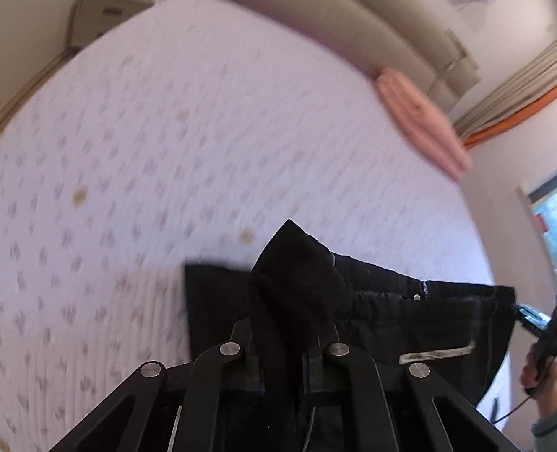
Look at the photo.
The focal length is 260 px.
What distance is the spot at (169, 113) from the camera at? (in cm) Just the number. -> 35.9
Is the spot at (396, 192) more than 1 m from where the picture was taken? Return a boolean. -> False
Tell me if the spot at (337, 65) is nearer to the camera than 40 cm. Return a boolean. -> False
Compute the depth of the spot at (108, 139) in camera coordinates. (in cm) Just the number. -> 28.0
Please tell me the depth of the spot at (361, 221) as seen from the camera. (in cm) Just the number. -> 49.9
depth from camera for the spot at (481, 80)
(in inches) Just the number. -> 49.0
